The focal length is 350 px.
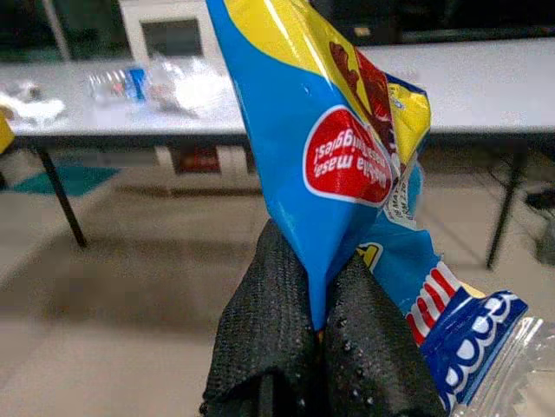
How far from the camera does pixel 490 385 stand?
0.406 ft

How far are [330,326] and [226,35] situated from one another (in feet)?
0.227

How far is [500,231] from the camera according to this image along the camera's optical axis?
1069 mm

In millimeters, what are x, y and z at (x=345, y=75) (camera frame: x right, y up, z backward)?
(17, 32, -87)

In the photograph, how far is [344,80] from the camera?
85mm

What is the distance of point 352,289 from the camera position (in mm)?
66

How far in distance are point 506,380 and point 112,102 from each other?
59.8 cm

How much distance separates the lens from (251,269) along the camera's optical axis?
0.241 feet

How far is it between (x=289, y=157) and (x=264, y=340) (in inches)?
1.44

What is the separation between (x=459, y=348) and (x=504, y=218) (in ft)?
3.629

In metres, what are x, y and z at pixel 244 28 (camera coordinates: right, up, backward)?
(-0.008, 0.041, -0.082)

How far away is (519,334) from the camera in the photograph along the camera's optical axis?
5.02 inches

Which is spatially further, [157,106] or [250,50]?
[157,106]

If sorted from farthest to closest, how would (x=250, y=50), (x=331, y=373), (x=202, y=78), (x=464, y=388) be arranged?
(x=202, y=78), (x=464, y=388), (x=250, y=50), (x=331, y=373)

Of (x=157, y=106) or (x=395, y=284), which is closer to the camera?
(x=395, y=284)

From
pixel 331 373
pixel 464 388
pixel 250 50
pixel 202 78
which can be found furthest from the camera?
pixel 202 78

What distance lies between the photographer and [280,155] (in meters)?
0.075

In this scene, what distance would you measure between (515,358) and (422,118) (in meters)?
0.094

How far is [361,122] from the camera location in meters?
0.078

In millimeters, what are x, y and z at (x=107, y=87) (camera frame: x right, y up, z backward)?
(-271, 188, -557)

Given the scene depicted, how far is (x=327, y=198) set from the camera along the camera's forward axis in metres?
0.068
